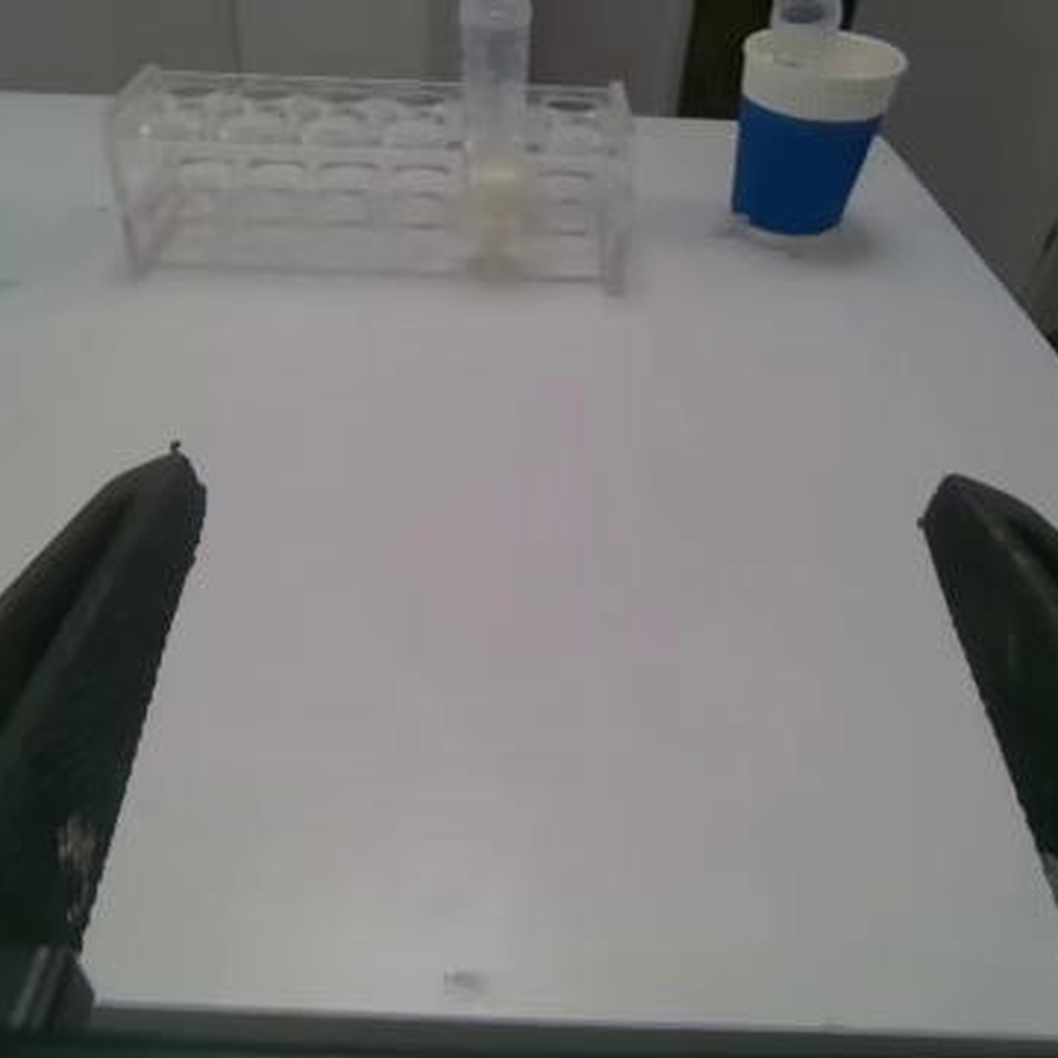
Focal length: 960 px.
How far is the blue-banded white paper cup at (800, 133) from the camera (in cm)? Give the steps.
Physical size ≈ 6.2 cm
Opposite edges: (741, 129), (870, 139)
Size in pixels = √((870 - 741)² + (139 - 129)²) = 129 px
Distance from the camera = focal length · physical size / size in pixels = 960 · 6.2 / 129 = 46.1 cm
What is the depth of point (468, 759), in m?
0.264
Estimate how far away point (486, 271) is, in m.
0.467
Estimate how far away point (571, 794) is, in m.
0.256
